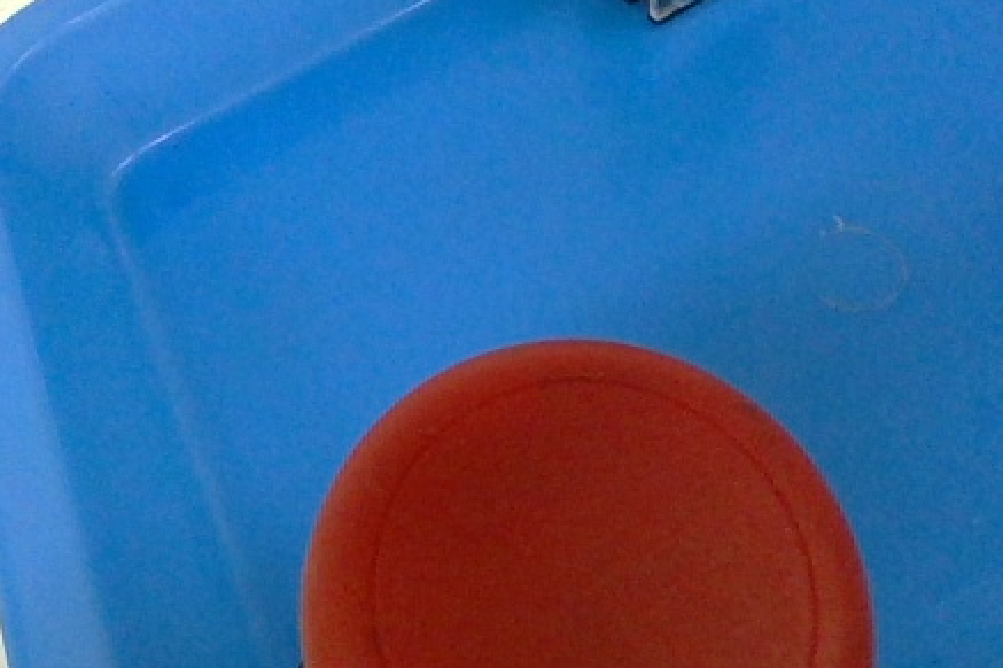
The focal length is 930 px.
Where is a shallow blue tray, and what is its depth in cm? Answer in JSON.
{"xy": [345, 141], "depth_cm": 19.2}
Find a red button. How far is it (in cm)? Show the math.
Location: (591, 634)
Endpoints: (304, 609), (868, 609)
Apparent size = 868 - 304 = 564 px
Real size: about 3.8 cm
Depth = focal length * real size / apparent size = 930 * 3.8 / 564 = 6.3 cm
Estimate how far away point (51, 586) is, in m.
0.12
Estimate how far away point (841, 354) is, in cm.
14.7
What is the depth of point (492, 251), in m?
0.17
